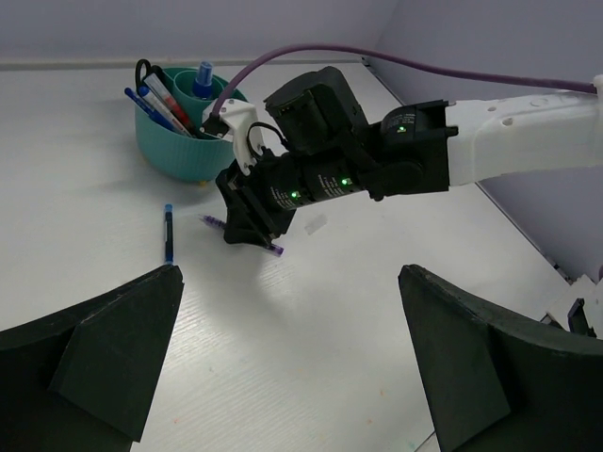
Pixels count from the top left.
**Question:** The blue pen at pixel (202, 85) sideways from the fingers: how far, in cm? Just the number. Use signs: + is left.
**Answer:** 11.5

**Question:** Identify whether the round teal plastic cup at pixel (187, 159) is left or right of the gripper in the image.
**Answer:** left

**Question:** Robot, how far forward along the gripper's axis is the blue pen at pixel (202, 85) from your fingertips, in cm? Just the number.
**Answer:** 33.0

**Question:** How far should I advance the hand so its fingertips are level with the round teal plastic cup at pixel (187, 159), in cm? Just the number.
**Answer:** 27.9

